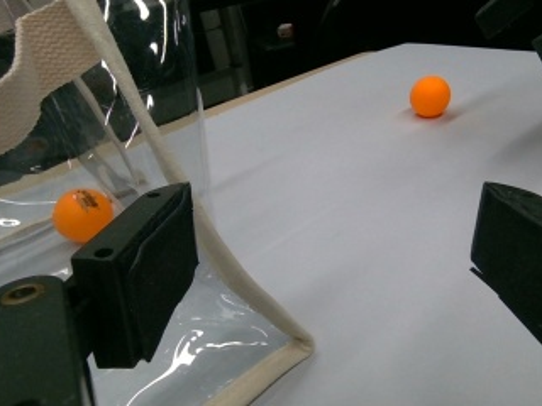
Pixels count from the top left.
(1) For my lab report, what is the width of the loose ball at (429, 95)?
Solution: 1.6 inches
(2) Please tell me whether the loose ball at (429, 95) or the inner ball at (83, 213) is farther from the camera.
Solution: The loose ball
